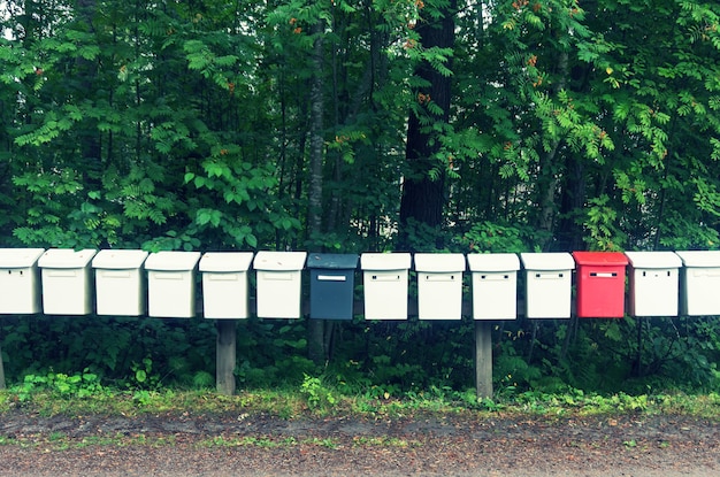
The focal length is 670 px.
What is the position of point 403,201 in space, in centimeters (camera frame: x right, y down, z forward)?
(50, -43, 777)

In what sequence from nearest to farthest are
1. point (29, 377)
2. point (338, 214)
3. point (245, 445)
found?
point (245, 445) < point (29, 377) < point (338, 214)

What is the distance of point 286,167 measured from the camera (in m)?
7.66

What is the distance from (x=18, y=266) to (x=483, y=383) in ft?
14.1

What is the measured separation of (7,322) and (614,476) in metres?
6.01

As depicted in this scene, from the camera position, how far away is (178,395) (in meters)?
6.02

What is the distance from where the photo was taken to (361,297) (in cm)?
688

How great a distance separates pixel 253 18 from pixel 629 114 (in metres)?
3.93

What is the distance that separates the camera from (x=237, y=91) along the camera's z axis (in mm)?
6852

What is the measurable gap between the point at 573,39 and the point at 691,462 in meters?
3.88

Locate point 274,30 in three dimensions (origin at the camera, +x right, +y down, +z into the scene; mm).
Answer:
(-863, -2098, 6758)

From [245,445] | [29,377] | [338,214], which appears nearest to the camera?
[245,445]

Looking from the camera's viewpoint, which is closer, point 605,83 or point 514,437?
point 514,437

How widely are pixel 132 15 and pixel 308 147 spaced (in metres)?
2.26

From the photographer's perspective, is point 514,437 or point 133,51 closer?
point 514,437

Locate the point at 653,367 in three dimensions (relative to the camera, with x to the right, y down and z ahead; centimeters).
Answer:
(330, 145, 754)

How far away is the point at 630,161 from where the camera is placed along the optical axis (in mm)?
6914

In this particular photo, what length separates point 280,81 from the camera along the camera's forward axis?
7352 millimetres

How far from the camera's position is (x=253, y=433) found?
17.3 feet

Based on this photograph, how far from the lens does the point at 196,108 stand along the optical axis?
7.13 m

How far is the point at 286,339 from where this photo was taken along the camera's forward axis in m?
7.20

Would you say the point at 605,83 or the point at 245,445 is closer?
the point at 245,445

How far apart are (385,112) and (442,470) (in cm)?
373
